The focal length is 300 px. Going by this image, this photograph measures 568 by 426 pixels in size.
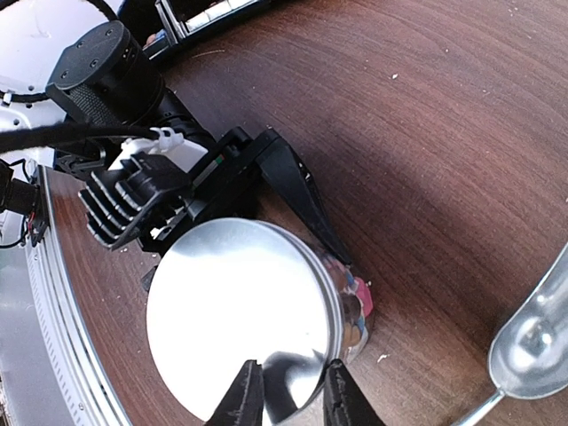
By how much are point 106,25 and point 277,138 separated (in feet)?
0.453

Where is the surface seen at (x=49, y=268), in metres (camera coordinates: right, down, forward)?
(-0.380, 0.091, 0.368)

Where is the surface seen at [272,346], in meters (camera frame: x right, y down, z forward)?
(-0.005, 0.046, 0.096)

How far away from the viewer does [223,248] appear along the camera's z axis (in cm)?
11.4

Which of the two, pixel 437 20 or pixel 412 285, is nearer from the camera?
pixel 412 285

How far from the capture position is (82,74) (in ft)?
0.432

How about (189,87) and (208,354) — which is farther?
(189,87)

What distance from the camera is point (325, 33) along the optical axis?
0.257 metres

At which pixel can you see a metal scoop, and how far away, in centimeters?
[532, 342], 10.9 centimeters

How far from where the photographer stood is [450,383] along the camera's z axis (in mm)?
145

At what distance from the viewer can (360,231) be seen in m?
0.196

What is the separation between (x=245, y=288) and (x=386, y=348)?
0.375 feet

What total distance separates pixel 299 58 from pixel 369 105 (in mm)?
92

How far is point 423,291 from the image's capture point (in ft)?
0.552

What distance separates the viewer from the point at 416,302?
0.168m

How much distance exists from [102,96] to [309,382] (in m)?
0.179

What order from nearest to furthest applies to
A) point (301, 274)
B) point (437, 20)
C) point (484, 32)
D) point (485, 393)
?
point (301, 274), point (485, 393), point (484, 32), point (437, 20)

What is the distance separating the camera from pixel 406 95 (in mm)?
206
